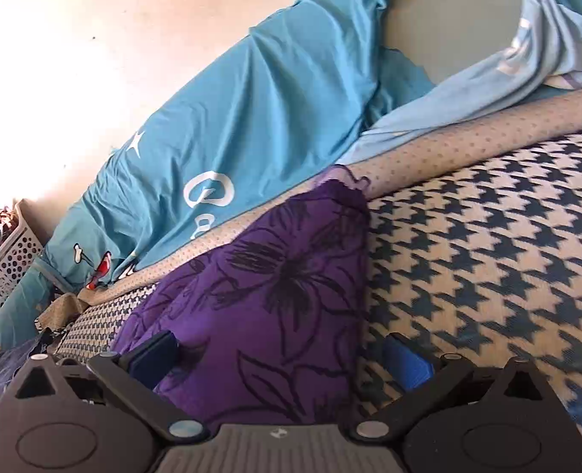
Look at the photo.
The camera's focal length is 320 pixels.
<question>I'm wondering how far the surface at column 457, row 82 is from the surface at column 189, row 467. In centimeters, please. Just the number.</question>
<answer>26</answer>
<question>i need the depth for the surface at column 226, row 349
In centimeters, please. Just the number.</question>
<answer>13</answer>
<question>Distance of the surface at column 140, row 117 relative to the surface at column 167, row 398, in centimeters? Just the number.</question>
<answer>43</answer>
<question>Find which of the surface at column 218, row 340 and the surface at column 140, row 117 lies farther from the camera.</question>
<answer>surface at column 140, row 117</answer>
<question>Next: depth of the surface at column 457, row 82 minus depth of the surface at column 167, row 398. In centimeters, please. Just the number.</question>
<answer>7</answer>
<question>Which has the lower depth value, the surface at column 189, row 467 or the surface at column 85, row 66?</question>
<answer>surface at column 189, row 467</answer>
